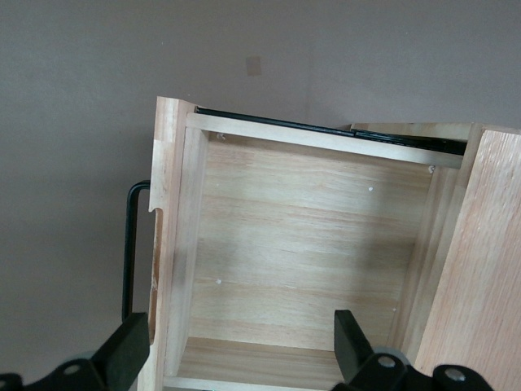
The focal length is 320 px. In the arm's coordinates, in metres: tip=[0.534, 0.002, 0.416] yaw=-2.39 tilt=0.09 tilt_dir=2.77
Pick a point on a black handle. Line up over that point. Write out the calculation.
Black handle: pixel (129, 248)
Going straight down, the gripper lands at: (244, 202)
Error right in the image ≈ -0.116 m
Error up in the image ≈ -0.033 m
Image right, in the arm's axes = (cos(yaw), sin(yaw)) = (cos(-2.39), sin(-2.39)) = (-0.731, -0.683)
Image up, in the arm's axes = (-sin(yaw), cos(yaw)) = (0.683, -0.731)
Move = error right · image right + error up · image up = -0.116 · (-0.731, -0.683) + (-0.033) · (0.683, -0.731) = (0.062, 0.103) m
New position = tip + move = (0.534, 0.002) + (0.062, 0.103) = (0.596, 0.105) m
Distance to move = √(0.062² + 0.103²) = 0.120 m
Already lined up (within 0.02 m)? 0.120 ≥ 0.02, so no
